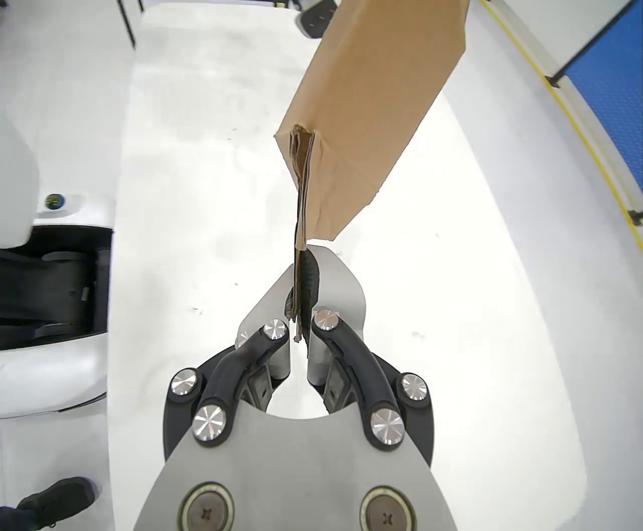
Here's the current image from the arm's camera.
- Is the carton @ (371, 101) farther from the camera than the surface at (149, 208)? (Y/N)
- N
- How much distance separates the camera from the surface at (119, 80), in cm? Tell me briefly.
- In camera coordinates, the surface at (119, 80) has a depth of 125.3 cm.
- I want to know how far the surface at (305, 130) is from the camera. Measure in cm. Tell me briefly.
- The estimated depth of the surface at (305, 130) from the camera is 7.3 cm.
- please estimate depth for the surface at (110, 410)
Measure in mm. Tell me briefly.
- In camera coordinates, the surface at (110, 410) has a depth of 240 mm.
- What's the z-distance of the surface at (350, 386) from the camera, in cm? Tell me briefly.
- The surface at (350, 386) appears at a camera distance of 6.9 cm.
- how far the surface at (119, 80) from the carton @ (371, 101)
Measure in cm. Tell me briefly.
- Going straight from the surface at (119, 80) to the carton @ (371, 101) covers 180.3 cm.
